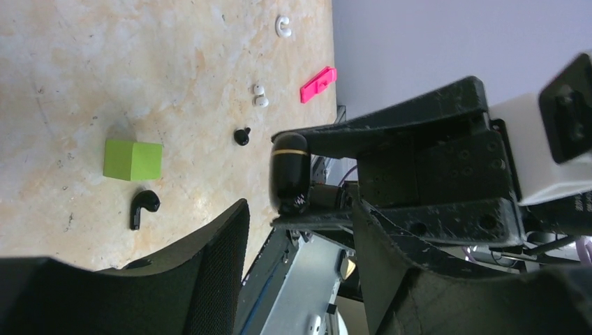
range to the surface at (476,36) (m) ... 0.593
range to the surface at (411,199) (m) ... 0.194
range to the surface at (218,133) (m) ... 0.313
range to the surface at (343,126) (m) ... 0.182
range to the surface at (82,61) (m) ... 0.180
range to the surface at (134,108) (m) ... 0.217
